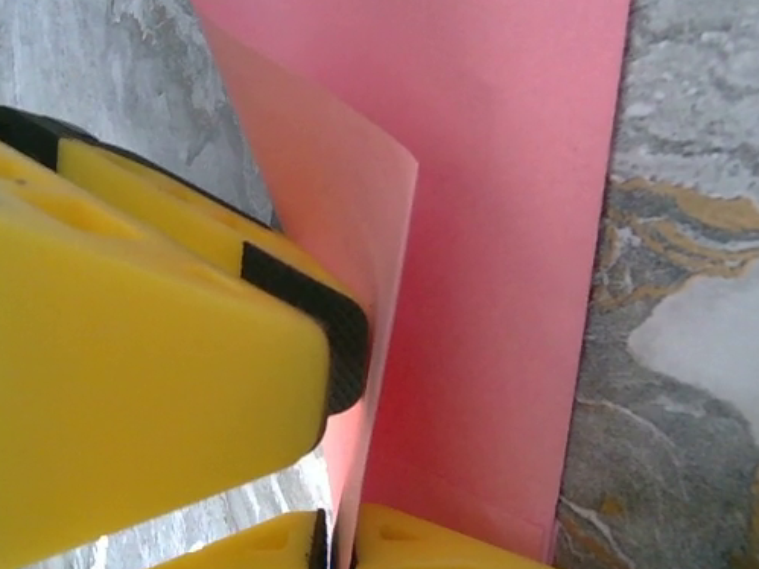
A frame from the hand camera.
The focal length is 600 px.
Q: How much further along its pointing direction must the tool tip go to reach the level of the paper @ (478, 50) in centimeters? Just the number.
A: 2.5
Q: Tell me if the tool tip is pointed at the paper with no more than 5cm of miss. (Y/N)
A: N
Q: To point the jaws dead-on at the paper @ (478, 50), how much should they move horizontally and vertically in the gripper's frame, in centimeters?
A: right 2.1 / up 6.9
